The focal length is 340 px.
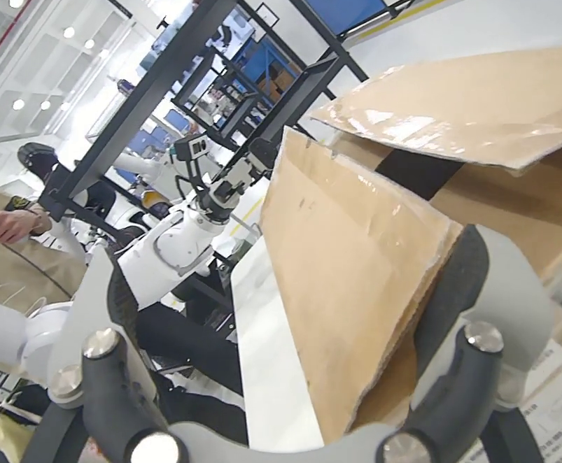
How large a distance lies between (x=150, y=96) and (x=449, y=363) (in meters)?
0.982

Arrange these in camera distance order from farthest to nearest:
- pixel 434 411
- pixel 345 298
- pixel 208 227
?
pixel 208 227 > pixel 345 298 > pixel 434 411

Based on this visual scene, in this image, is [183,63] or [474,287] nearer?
[474,287]

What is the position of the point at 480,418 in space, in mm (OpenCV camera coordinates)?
(39, 37, 65)

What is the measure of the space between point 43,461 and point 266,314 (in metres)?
0.574

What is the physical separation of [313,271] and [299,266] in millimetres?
26

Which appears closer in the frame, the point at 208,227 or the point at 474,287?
the point at 474,287

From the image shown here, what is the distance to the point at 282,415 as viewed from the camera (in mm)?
449

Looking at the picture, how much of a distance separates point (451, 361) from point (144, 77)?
2.952 feet

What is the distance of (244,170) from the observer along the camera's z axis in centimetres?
56.2

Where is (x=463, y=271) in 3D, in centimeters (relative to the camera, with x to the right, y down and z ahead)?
(4.9, 1.2, 9.1)

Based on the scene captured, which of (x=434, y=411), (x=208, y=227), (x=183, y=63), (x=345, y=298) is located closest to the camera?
(x=434, y=411)

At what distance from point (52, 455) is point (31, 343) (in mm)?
677

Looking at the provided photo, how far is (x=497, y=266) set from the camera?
81mm

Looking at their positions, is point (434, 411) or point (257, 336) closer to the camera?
point (434, 411)

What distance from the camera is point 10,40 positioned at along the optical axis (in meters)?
4.749

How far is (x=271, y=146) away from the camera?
0.589 meters

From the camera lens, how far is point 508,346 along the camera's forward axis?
77 mm

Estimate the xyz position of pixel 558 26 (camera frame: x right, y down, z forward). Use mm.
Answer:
(1299, -955, 1416)

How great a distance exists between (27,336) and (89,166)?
1.353 ft

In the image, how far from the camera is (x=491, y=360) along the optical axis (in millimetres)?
70

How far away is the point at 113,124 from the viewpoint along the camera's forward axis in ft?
2.674

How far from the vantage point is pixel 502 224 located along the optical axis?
0.536 feet
